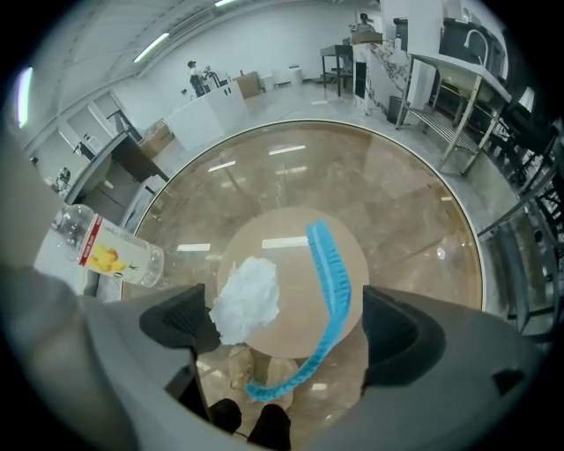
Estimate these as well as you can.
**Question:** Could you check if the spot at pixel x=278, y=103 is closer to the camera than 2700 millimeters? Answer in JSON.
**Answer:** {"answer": true}

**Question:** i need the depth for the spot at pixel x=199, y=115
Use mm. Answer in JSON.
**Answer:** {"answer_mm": 1160}

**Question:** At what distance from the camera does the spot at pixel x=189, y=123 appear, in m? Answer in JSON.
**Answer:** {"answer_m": 1.218}

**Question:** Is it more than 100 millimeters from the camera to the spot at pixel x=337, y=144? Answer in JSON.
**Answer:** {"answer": true}

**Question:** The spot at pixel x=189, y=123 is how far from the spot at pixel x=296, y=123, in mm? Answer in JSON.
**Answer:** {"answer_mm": 1802}

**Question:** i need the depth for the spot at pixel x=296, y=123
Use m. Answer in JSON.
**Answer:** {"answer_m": 0.253}

